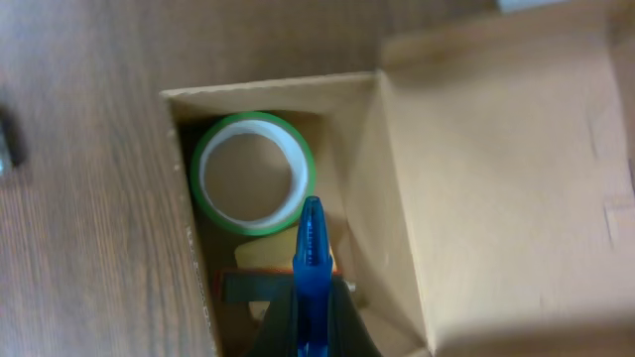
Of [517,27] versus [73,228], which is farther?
[73,228]

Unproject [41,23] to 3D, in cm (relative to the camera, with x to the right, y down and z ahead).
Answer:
(-20.8, -11.7, 24.2)

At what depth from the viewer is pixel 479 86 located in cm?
19.8

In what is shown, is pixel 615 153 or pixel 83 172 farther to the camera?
pixel 83 172

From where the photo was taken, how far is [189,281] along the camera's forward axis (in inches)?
10.39

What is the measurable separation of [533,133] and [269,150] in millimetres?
196

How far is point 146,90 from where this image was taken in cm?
26.2

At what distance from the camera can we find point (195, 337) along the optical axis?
26.3 centimetres

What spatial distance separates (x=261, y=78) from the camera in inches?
11.47

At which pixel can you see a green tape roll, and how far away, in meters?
(252,174), 0.282 meters

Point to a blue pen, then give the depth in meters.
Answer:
(310, 243), 0.080 meters

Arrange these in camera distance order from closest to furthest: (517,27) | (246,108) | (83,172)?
1. (517,27)
2. (246,108)
3. (83,172)

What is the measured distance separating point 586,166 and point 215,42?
0.287 meters

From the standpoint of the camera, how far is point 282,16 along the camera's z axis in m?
0.300

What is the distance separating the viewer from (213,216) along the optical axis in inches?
8.78

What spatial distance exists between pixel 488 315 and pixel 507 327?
13 mm

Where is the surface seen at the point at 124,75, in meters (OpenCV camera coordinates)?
(-0.153, -0.082, 0.257)

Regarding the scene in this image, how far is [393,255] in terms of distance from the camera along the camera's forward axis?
23.3 centimetres

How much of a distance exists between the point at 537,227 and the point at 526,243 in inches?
0.46
